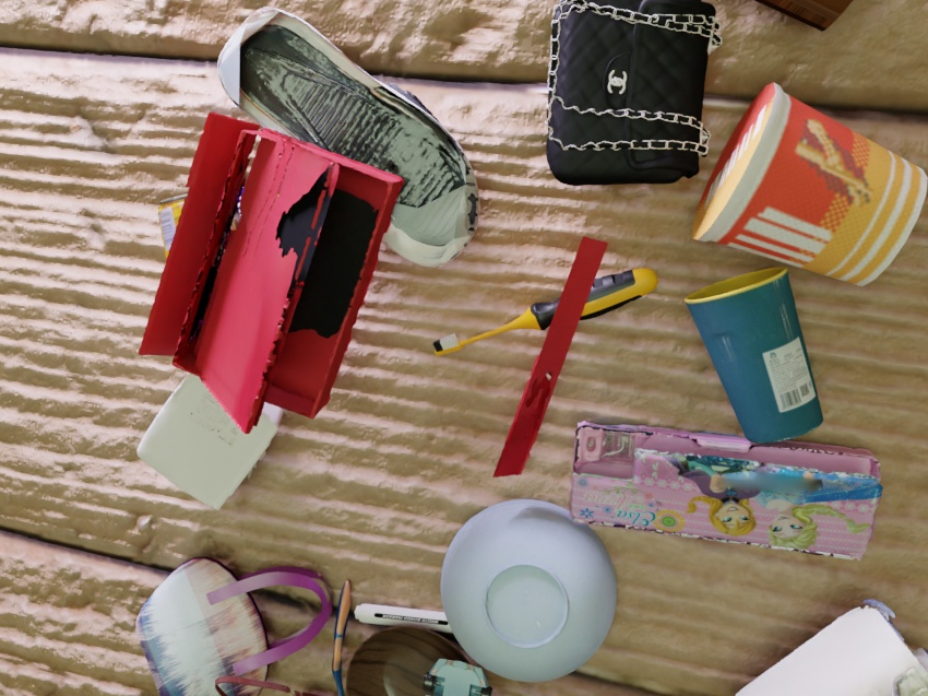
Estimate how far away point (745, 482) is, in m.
0.757
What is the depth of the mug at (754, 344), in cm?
77.1
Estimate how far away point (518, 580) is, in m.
0.781
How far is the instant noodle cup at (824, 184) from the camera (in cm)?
73.7
